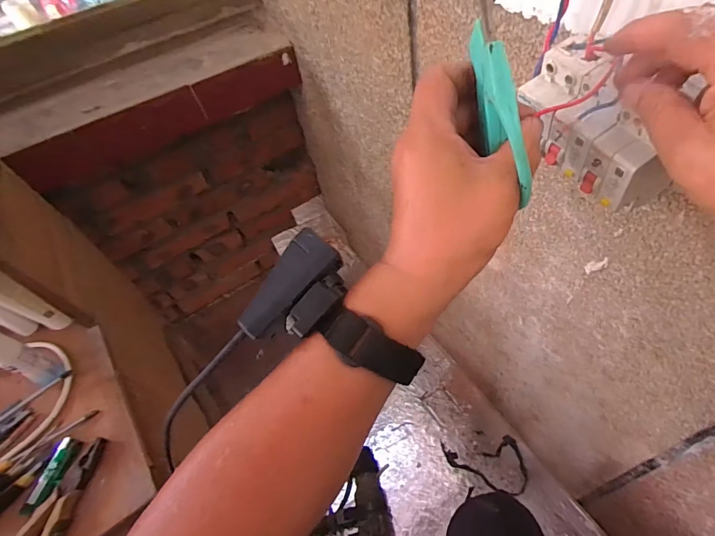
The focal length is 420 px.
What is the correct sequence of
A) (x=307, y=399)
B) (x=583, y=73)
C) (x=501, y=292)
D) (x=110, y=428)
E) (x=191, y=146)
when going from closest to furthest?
(x=307, y=399) < (x=583, y=73) < (x=110, y=428) < (x=501, y=292) < (x=191, y=146)

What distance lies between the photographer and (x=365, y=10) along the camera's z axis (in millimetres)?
570

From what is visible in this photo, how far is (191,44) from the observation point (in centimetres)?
88.1

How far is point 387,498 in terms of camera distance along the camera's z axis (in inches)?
34.11

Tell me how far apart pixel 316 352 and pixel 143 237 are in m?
0.930

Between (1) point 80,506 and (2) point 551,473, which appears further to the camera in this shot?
(2) point 551,473

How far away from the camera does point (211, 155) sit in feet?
3.334

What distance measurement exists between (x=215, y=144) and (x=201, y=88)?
165mm

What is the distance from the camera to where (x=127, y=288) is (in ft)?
3.237

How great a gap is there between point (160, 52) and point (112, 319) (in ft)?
1.697

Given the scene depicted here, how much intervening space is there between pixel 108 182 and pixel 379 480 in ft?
2.713

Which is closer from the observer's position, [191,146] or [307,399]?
[307,399]

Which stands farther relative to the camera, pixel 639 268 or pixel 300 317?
pixel 639 268

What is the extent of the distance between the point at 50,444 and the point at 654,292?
0.706 m

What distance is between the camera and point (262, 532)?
0.751ft

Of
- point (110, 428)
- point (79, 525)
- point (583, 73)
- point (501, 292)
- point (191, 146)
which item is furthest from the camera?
point (191, 146)

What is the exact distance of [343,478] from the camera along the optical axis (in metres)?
0.266

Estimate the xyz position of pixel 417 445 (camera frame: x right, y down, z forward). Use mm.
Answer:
(141, 407, 923)

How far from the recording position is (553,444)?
74.9 cm

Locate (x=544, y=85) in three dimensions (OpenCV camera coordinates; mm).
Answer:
(140, -134, 309)

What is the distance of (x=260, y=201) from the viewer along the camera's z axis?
3.802ft

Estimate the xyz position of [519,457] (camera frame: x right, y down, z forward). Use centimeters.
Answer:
(36.2, 42.2, 87.3)

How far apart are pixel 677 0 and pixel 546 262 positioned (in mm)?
297
